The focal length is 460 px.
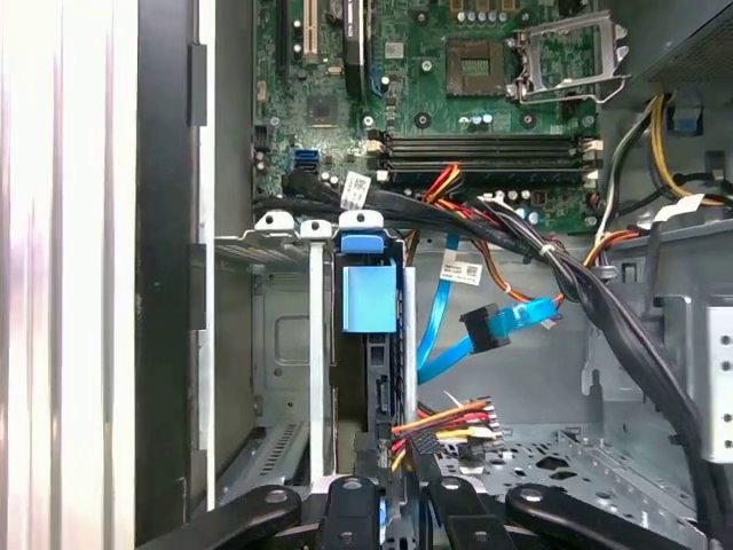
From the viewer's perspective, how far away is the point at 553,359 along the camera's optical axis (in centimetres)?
33.5

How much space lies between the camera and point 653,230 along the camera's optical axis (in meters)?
0.249

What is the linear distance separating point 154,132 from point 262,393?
0.705 feet

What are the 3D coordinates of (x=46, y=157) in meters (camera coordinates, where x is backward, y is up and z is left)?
(-0.341, 0.093, 0.241)

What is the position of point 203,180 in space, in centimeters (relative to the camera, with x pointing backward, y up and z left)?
(-17.0, 3.7, 6.0)

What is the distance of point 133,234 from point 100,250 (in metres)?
0.211

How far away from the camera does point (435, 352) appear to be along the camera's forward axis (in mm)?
335

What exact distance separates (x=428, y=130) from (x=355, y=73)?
77mm

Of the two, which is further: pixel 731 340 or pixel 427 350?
pixel 427 350

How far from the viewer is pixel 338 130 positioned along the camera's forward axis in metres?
0.323

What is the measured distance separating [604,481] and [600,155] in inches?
8.72

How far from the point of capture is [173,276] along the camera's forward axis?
163 millimetres

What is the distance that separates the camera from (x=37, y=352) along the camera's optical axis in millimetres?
339

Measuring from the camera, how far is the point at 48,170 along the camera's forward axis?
0.341m

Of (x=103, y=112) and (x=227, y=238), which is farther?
(x=103, y=112)

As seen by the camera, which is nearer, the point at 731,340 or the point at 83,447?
the point at 731,340

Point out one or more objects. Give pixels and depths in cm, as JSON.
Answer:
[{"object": "disk", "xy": [369, 300], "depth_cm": 17.9}, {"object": "motherboard", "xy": [459, 114], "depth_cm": 32.4}]

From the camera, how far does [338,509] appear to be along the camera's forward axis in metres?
0.100
